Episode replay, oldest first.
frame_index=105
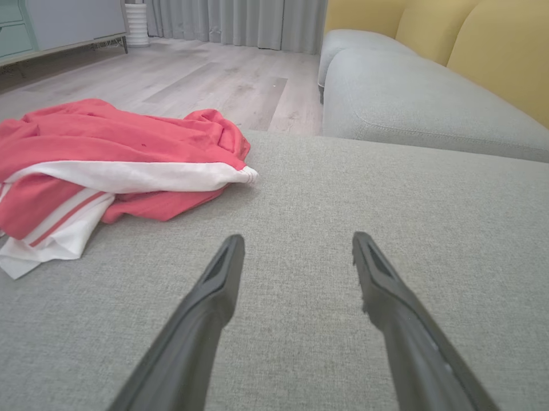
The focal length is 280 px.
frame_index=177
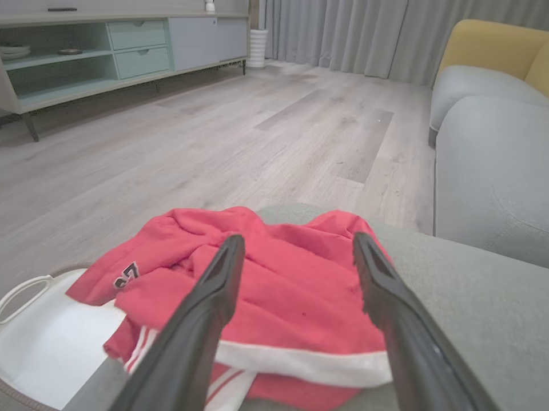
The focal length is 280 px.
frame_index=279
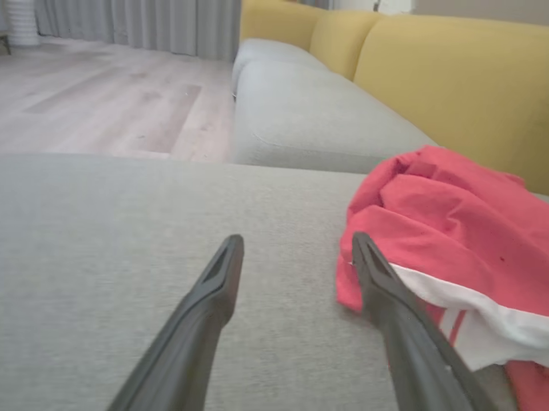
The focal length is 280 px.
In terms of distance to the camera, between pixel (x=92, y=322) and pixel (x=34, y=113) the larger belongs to pixel (x=34, y=113).
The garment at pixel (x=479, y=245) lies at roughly 0.169 metres from the camera.
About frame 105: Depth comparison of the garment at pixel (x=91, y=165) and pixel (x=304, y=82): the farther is pixel (x=304, y=82).
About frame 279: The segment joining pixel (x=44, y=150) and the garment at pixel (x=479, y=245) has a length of 1.414 metres.
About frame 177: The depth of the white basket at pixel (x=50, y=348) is 0.502 metres.
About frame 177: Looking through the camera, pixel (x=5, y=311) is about 0.515 metres away.
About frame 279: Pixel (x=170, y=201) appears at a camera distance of 0.305 metres.
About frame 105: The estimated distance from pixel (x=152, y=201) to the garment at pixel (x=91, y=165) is 0.052 metres.
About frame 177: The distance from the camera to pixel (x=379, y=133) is 1.754 metres.
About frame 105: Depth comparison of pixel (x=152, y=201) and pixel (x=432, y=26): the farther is pixel (x=432, y=26).
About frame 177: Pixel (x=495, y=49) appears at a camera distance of 2.073 metres.
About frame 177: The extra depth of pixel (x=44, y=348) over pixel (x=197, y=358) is 0.435 metres.
